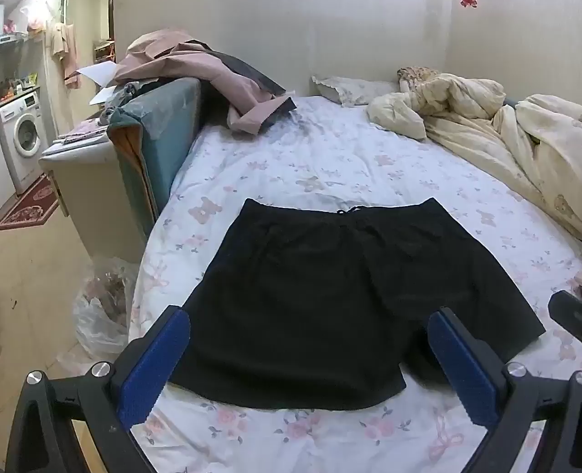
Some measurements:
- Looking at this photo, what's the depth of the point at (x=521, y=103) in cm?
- 64.7 cm.
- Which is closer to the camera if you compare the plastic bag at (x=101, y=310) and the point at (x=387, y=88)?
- The plastic bag at (x=101, y=310).
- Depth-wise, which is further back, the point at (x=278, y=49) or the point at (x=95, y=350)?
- The point at (x=278, y=49).
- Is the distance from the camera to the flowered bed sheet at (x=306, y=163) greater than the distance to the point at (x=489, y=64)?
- No.
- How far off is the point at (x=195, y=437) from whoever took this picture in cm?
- 20.2 cm.
